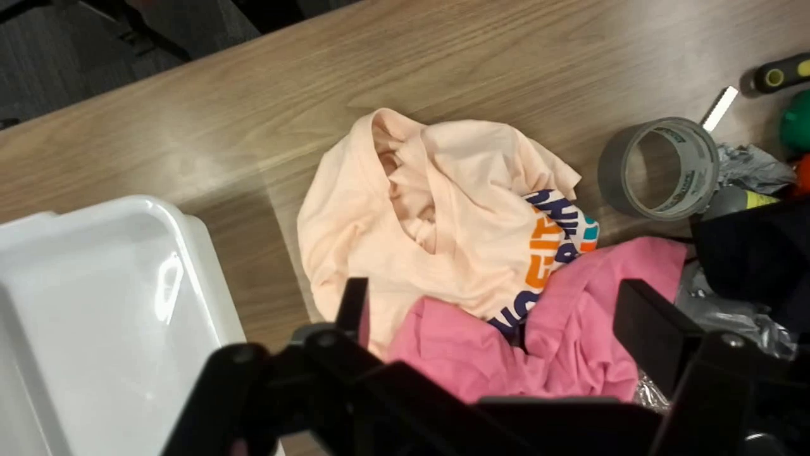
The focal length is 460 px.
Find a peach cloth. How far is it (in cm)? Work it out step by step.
Pixel: (417, 219)
Opposite edges: (297, 222), (556, 254)
Apparent size = sqrt((556 - 297)^2 + (254 - 222)^2) = 261 px
Real size: about 23.2 cm
Distance = focal length * real size / apparent size = 460 * 23.2 / 261 = 40.9 cm
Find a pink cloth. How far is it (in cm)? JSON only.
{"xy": [578, 363], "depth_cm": 36.8}
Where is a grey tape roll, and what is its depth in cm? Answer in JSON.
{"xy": [685, 133], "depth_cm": 39.6}
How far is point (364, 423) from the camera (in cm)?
9.4
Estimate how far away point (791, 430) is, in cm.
11.2
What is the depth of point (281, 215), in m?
0.447
